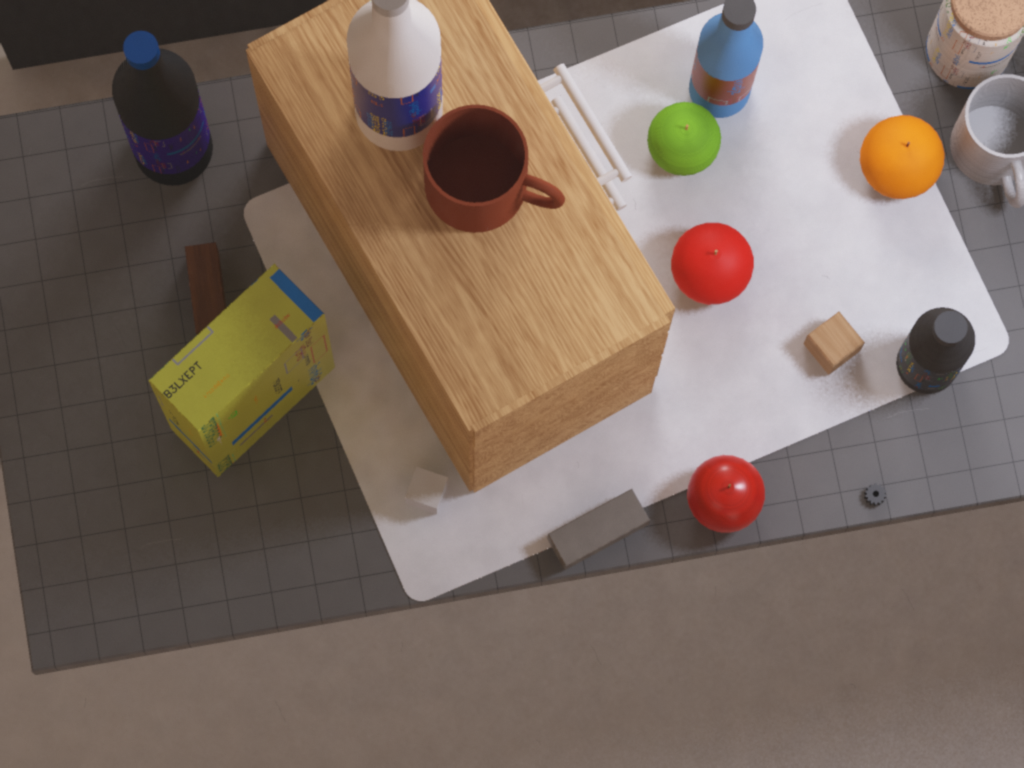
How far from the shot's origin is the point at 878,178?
292.4 cm

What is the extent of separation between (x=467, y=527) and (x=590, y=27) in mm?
506

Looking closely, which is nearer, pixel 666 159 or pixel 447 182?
pixel 447 182

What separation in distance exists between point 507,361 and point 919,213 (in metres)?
0.533

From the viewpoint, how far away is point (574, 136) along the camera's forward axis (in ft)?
9.291

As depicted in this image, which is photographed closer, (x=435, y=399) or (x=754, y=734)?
(x=435, y=399)

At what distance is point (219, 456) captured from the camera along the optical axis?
9.326 ft

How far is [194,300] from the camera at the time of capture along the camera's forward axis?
290.7 centimetres

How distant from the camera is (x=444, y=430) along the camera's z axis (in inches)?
111.25

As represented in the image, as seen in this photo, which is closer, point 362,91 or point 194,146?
point 362,91

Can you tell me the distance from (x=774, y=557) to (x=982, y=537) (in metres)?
0.251

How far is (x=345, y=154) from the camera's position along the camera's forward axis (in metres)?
2.681

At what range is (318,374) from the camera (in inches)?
114.15

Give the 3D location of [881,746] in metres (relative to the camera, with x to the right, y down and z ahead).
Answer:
(0.436, 0.428, 3.664)

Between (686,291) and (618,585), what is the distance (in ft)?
2.816

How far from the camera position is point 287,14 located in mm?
3813

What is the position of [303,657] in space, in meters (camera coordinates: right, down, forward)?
(-0.247, 0.324, 3.679)
